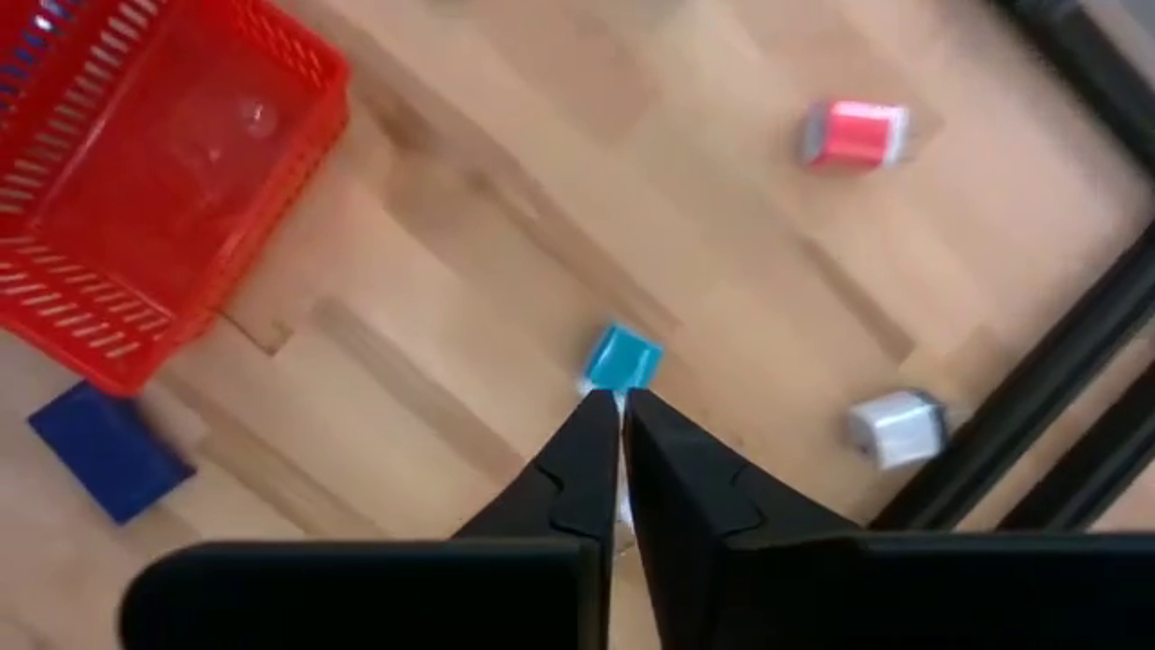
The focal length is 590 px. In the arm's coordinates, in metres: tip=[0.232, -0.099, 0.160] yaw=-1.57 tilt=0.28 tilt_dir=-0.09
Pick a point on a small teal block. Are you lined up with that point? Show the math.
Small teal block: pixel (621, 358)
Going straight down, the gripper lands at: (587, 325)
Offset right in the picture ≈ 0.015 m
Offset up in the picture ≈ -0.014 m
Picture right, in the arm's axes = (cos(yaw), sin(yaw)) = (cos(-1.57), sin(-1.57)) = (0.001, -1.000)
Picture up, in the arm's axes = (-sin(yaw), cos(yaw)) = (1.000, 0.001)
Move = offset right × picture right + offset up × picture up = 0.015 × (0.001, -1.000) + (-0.014) × (1.000, 0.001) = (-0.014, -0.015) m
Target = tip + move = (0.232, -0.099) + (-0.014, -0.015) = (0.218, -0.114) m
Distance to move = √((-0.014)² + (-0.015)²) = 0.021 m
Lined up (within 0.02 m)? 0.021 ≥ 0.02, so no
